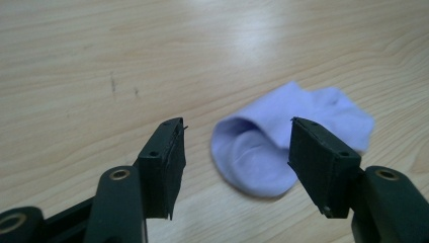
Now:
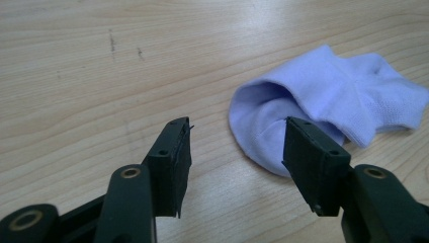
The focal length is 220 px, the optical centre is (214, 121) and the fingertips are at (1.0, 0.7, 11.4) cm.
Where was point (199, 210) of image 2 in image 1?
[187, 226]
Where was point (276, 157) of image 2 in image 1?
[250, 179]
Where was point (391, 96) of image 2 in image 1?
[343, 125]
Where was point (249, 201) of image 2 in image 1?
[227, 217]
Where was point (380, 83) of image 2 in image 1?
[336, 113]
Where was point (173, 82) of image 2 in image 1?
[164, 117]
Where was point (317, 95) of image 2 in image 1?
[282, 126]
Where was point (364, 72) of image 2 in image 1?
[324, 104]
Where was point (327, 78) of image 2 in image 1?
[292, 110]
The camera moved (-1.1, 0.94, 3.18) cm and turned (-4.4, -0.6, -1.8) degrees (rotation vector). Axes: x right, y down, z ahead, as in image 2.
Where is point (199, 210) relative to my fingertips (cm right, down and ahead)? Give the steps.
Same point in image 1: (187, 226)
Lens distortion: small
Without the rotation = (187, 226) rotated by (4.4, 0.6, 1.8) degrees = (187, 205)
Shift in x = 187 − 199 = -12 px
Pixels from centre = 187 − 214 = -27 px
Depth = (focal length × move right − pixels from centre × move ahead) / shift = (220 × (-1.1) − (-27) × 3.18) / (-12) = (-242 − (-85.86)) / (-12) = -156.14 / (-12) = 13.0 cm
Right of the camera = (x − centre x) × depth / focal length = (199 − 214) × 13.0 / 220 = -0.9 cm
Down from the camera = (y − centre y) × depth / focal length = (210 − 121) × 13.0 / 220 = 5.3 cm
Offset = (right, down, depth) − fingertips = (-0.9, 5.3, 13.0) − (1.0, 0.7, 11.4) = (-1.9, 4.6, 1.6) cm
Between the fingers? no
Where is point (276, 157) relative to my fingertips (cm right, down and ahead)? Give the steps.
Same point in image 1: (250, 179)
Lens distortion: small
Without the rotation = (250, 179) rotated by (4.4, 0.6, 1.8) degrees = (250, 162)
Shift in x = 250 − 276 = -26 px
Pixels from centre = 250 − 214 = 36 px
Depth = (focal length × move right − pixels from centre × move ahead) / shift = (220 × (-1.1) − 36 × 3.18) / (-26) = (-242 − 114.48) / (-26) = -356.48 / (-26) = 13.7 cm
Right of the camera = (x − centre x) × depth / focal length = (276 − 214) × 13.7 / 220 = 3.9 cm
Down from the camera = (y − centre y) × depth / focal length = (157 − 121) × 13.7 / 220 = 2.2 cm
Offset = (right, down, depth) − fingertips = (3.9, 2.2, 13.7) − (1.0, 0.7, 11.4) = (2.9, 1.5, 2.3) cm
Between the fingers? no
